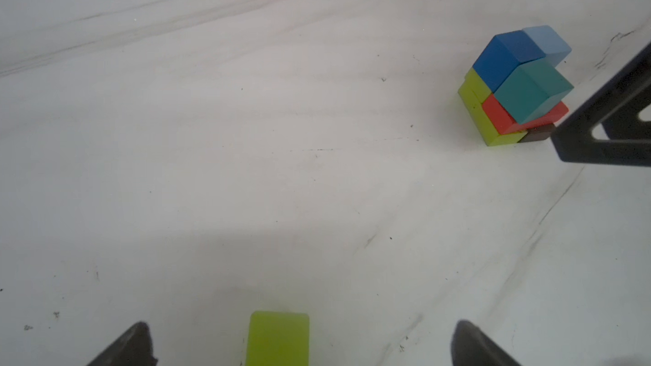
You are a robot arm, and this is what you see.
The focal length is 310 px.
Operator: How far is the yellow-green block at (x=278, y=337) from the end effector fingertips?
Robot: 6.3 cm
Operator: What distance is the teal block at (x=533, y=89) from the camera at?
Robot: 22.1 cm
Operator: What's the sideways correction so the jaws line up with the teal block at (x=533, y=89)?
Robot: 16.8 cm right
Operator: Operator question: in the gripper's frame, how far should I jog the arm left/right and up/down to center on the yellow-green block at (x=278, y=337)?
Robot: 1.1 cm left / 5.0 cm down
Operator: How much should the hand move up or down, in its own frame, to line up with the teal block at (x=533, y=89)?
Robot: 3.4 cm up
